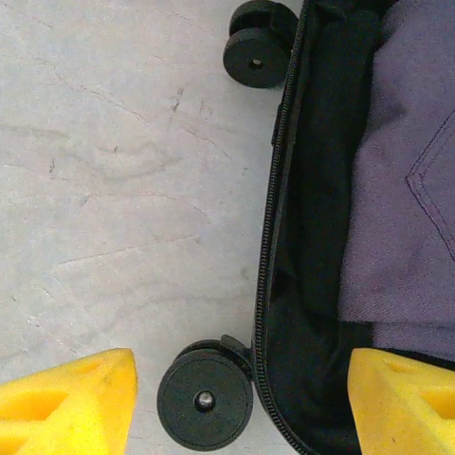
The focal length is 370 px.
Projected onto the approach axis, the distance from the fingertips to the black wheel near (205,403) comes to 84mm.
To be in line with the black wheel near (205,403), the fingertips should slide 21mm left.
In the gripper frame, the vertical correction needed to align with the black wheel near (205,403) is 117mm down.
